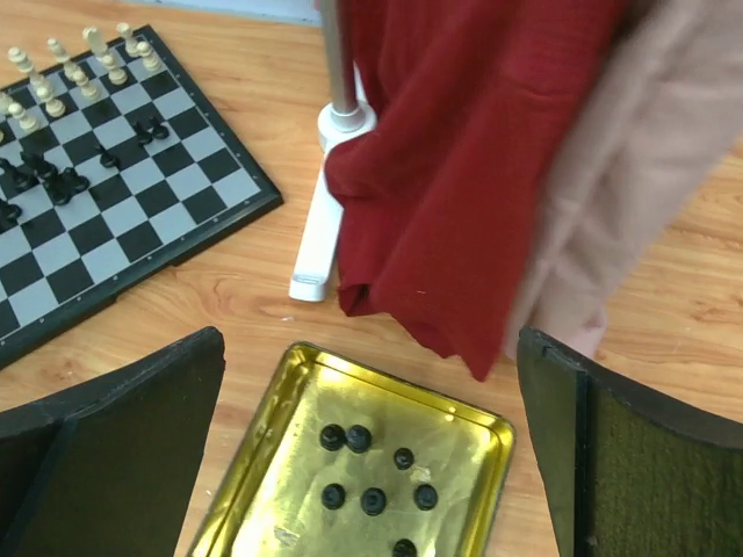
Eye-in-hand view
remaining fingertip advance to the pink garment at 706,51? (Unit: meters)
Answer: 0.070 meters.
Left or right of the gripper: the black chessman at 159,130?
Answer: Left, as far as I can tell.
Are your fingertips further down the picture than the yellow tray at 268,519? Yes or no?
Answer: No.
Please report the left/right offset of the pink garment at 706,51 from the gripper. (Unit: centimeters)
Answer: Estimate: 10.4 centimeters right.
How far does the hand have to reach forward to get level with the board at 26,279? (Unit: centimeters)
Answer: About 18.2 centimeters, forward only.
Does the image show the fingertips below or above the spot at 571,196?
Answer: In the image, the fingertips are below the spot at 571,196.
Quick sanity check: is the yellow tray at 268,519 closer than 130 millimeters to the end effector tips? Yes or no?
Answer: No.
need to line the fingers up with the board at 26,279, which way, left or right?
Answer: Left!
